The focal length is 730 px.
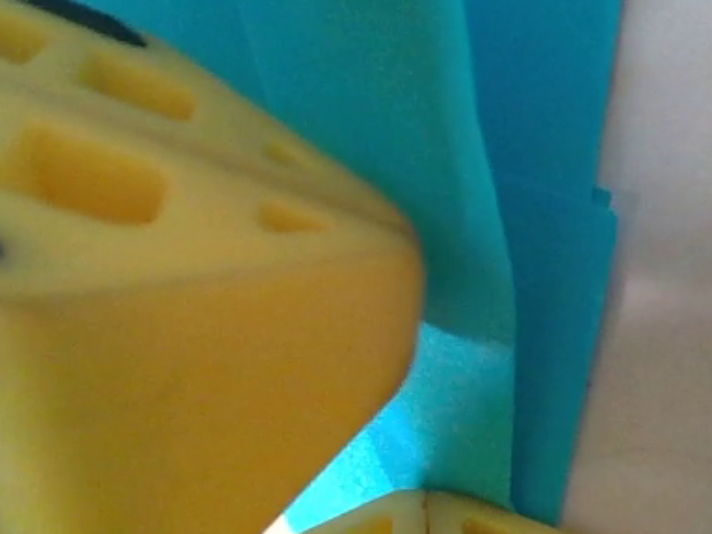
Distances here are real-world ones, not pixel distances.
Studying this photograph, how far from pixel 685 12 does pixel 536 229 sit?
23 millimetres

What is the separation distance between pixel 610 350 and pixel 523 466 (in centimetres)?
1.7

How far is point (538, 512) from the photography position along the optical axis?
0.265 ft

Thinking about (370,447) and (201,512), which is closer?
(201,512)

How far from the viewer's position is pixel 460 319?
0.254ft

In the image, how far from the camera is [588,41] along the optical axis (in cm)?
6.2

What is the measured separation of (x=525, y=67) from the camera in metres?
0.065

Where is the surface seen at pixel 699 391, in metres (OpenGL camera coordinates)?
(0.032, -0.012, -0.066)

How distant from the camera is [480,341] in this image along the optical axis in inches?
3.01

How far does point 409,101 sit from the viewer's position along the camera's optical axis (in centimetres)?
7.3

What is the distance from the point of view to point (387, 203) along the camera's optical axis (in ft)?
0.224

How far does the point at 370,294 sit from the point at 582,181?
24 millimetres

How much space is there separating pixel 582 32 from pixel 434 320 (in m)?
0.034

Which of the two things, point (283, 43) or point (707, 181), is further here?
point (283, 43)

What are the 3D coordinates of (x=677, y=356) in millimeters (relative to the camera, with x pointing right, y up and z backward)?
(30, -8, -66)

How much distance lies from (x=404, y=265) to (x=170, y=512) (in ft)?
0.083

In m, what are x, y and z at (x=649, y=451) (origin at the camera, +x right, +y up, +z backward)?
(0.029, -0.018, -0.071)

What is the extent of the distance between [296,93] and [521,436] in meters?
0.045

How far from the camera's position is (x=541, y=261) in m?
0.070

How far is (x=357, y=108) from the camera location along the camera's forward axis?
0.077m

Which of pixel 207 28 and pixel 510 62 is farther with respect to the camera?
pixel 207 28
